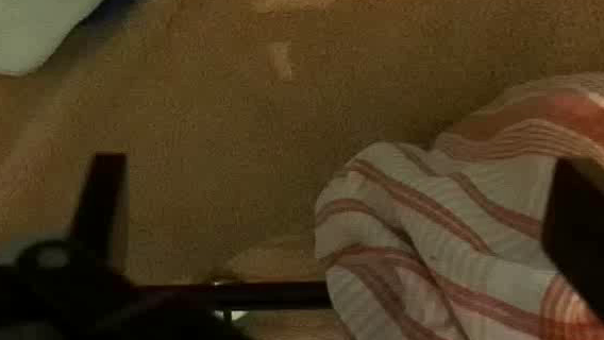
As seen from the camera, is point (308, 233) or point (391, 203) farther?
point (308, 233)

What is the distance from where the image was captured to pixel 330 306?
40.6 cm

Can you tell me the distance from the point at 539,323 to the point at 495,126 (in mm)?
146

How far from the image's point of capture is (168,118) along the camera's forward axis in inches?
19.91

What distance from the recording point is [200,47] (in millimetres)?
491

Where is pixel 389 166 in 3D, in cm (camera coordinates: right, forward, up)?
(4.5, 43.0, 0.3)

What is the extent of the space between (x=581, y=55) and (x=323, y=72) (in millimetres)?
154

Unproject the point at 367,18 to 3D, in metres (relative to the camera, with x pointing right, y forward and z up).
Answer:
(0.040, 0.488, 0.094)

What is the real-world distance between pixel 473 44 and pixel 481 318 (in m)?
0.207

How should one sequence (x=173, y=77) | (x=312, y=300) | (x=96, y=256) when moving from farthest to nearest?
(x=173, y=77), (x=312, y=300), (x=96, y=256)

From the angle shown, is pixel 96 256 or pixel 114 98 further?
pixel 114 98

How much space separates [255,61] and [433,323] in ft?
0.678

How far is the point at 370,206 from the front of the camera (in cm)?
41.8

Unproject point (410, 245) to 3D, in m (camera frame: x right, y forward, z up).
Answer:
(0.050, 0.383, -0.035)

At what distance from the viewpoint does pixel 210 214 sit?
1.738 feet

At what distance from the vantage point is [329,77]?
0.499 m

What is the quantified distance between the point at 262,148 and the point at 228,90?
44 mm

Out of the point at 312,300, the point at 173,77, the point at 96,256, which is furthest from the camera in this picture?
the point at 173,77

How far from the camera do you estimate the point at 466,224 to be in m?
0.367

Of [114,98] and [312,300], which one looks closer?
[312,300]

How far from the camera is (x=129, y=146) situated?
51.1cm

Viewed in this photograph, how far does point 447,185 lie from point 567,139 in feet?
0.190

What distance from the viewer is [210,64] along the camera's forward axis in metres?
0.495
